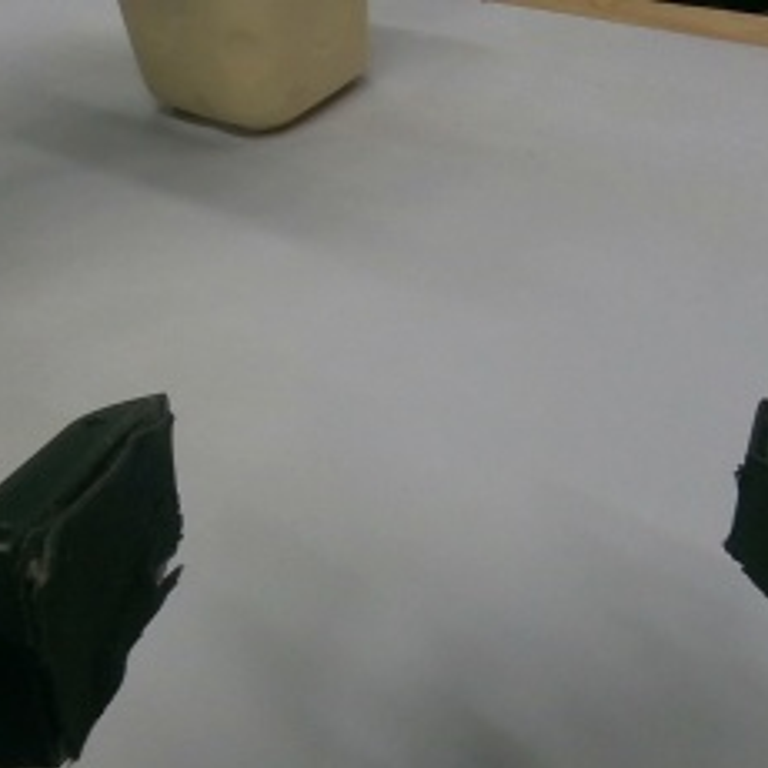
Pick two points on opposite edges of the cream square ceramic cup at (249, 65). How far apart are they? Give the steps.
Real size ≈ 9.7 cm
Edge pixels: (138, 65), (365, 65)
Size in the image = 365 − 138 = 227 px
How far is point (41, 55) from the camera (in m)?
0.388
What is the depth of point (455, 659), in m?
0.145
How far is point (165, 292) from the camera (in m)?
0.235
